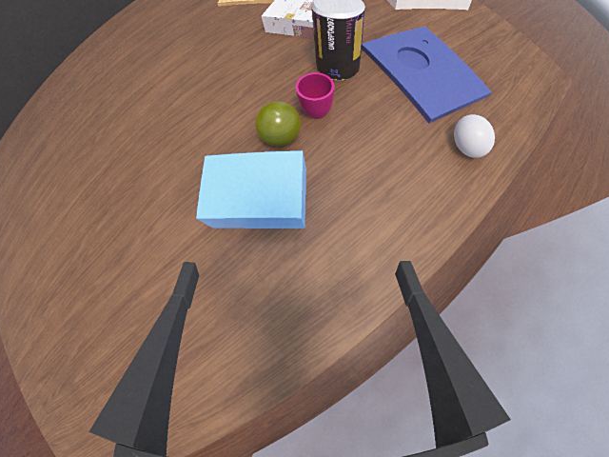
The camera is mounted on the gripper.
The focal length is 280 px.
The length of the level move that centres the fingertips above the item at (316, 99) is 23 centimeters.
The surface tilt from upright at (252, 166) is 90 deg.
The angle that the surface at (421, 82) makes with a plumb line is 90 deg.
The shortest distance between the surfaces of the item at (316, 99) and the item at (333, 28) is 4 centimeters.
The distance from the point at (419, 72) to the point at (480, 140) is 15 centimeters.
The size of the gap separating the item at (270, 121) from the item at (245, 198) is 2 centimeters.
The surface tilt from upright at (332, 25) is 0 deg.
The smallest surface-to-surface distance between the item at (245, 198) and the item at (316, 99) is 7 centimeters.
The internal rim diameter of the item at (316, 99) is 4 centimeters.
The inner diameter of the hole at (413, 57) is 5 centimeters.
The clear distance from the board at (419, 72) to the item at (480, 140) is 3 centimeters.
